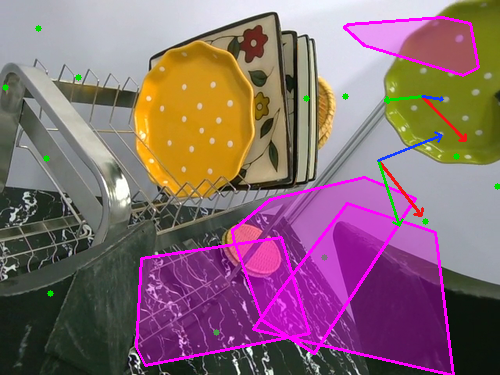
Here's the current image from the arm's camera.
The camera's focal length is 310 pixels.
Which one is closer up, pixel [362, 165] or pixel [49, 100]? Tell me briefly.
It's pixel [49, 100].
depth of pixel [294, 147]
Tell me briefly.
I'd say 15.4 in.
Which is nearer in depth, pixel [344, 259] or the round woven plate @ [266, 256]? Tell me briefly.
The closer one is pixel [344, 259].
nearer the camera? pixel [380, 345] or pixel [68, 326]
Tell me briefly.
It's pixel [68, 326].
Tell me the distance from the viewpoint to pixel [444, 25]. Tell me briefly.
The depth is 14.2 in.
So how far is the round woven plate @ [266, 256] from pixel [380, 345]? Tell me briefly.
The distance is about 31.9 in.
